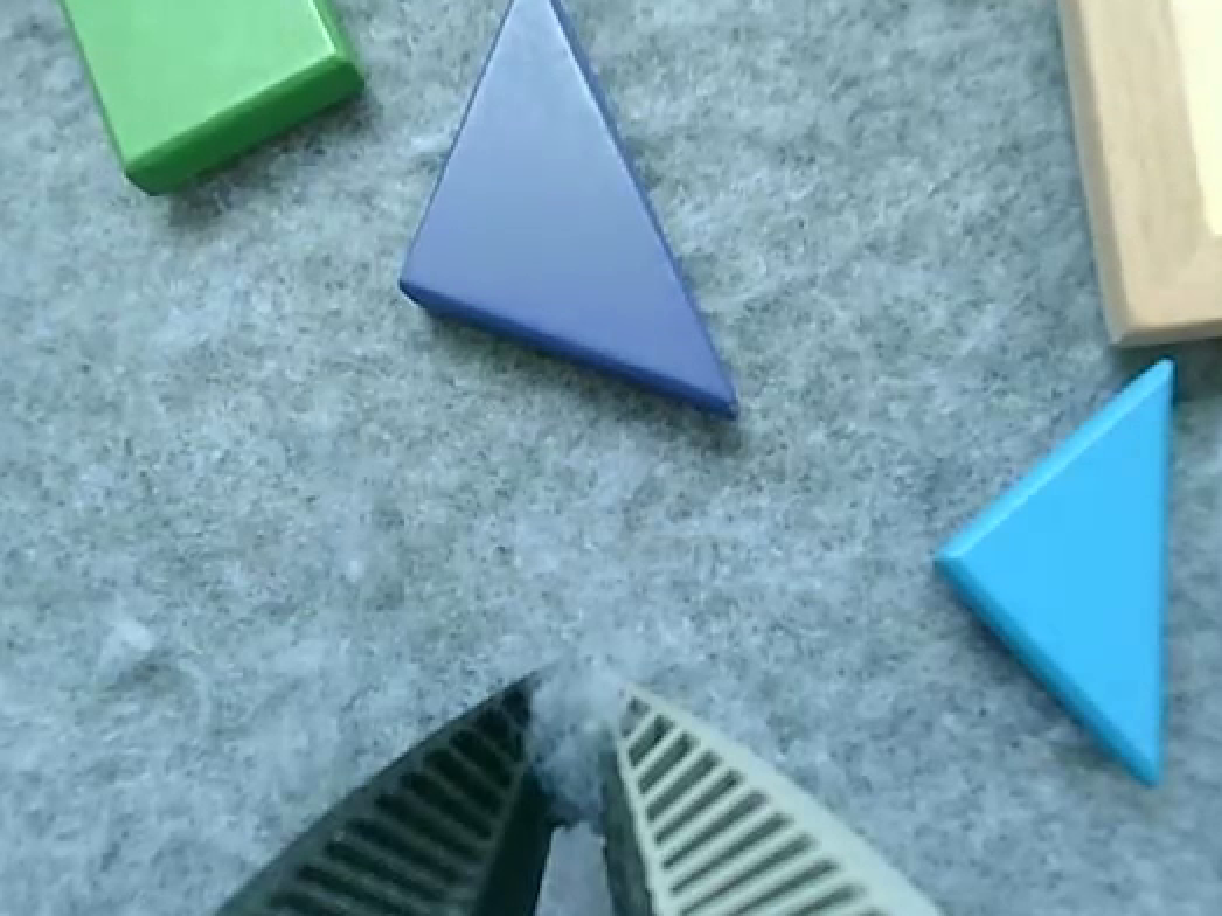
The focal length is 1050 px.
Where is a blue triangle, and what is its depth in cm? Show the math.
Position in the image: (1087, 568)
Opposite edges: (937, 567), (1166, 572)
Apparent span = sqrt((1166 - 937)^2 + (572 - 567)^2) = 229 px
True span: about 2.4 cm
Distance from the camera = focal length * true span / apparent span = 1050 * 2.4 / 229 = 11.0 cm
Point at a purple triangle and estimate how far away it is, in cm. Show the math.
Position in the image: (559, 216)
Opposite edges: (407, 294), (643, 187)
Apparent span = sqrt((643 - 407)^2 + (294 - 187)^2) = 259 px
True span: about 3.2 cm
Distance from the camera = focal length * true span / apparent span = 1050 * 3.2 / 259 = 13.0 cm
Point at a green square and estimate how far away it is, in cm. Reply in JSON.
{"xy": [209, 54], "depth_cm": 14.2}
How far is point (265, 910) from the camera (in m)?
0.088
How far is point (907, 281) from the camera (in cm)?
13.2
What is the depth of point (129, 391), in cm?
14.9
